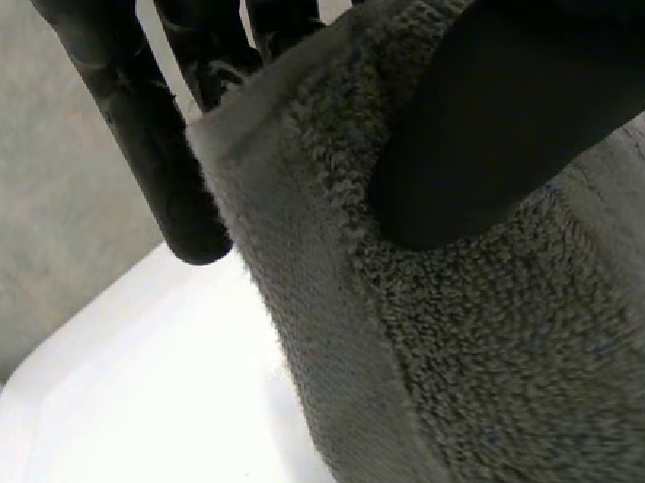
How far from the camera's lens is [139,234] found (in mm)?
662

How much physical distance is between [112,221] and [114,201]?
0.02 meters

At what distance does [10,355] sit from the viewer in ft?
2.12

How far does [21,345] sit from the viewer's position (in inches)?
25.54

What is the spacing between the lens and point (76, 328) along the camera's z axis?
61.6 centimetres

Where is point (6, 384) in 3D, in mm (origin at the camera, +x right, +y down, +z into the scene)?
(-327, 149, 612)

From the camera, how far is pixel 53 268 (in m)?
0.64

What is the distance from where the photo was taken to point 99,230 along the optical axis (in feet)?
2.12

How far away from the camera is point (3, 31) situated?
57.1 cm

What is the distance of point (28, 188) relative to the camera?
0.61 m

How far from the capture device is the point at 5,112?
589 millimetres

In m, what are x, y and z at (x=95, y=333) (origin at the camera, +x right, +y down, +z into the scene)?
(-0.217, 0.089, 0.563)

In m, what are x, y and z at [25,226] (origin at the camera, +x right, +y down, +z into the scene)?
(-0.312, -0.016, 0.622)
